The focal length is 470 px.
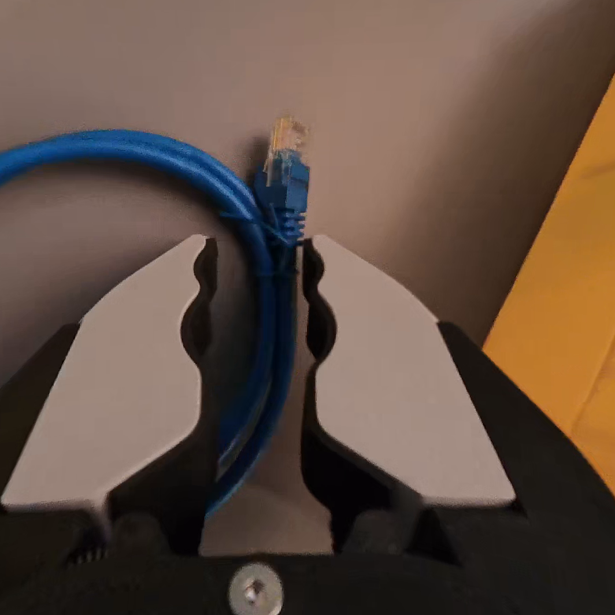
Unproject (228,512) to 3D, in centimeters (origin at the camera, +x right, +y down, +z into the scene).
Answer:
(-2.7, 6.5, 15.3)

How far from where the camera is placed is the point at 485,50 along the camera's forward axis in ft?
0.574

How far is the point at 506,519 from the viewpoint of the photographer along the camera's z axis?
67 mm

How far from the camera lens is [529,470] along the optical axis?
0.073 m

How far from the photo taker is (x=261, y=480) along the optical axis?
6.16 inches

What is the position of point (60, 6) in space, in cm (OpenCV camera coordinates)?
(-7.4, -9.0, 12.5)

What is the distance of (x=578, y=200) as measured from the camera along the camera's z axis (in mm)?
171

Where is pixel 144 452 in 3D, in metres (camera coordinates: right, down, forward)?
(-0.025, 0.021, 0.069)

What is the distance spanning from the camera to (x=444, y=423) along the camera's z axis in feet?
0.256

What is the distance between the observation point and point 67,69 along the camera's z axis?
5.00 inches

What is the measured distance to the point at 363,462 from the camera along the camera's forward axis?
71 millimetres

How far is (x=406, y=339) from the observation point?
9.4 centimetres
